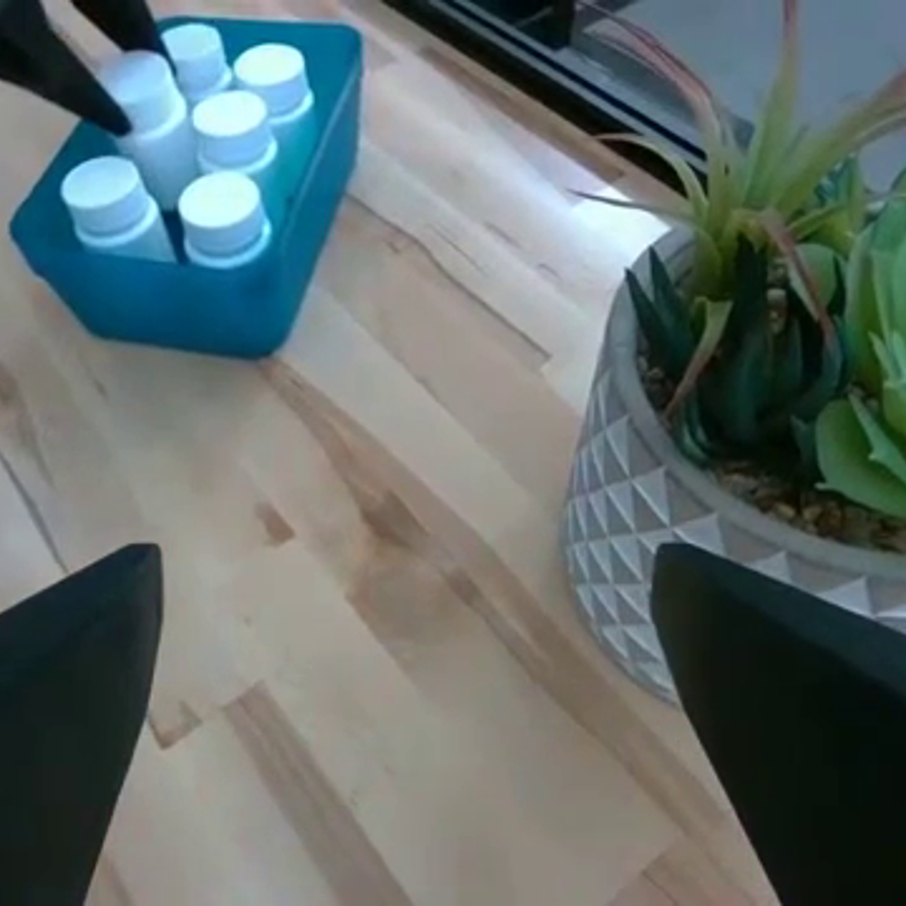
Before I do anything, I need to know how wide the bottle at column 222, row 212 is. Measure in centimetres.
3.5 cm
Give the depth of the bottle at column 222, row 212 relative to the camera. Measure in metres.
0.348 m
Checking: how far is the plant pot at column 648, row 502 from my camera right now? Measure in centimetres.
21.8 cm
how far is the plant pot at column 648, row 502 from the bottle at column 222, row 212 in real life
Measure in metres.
0.218 m
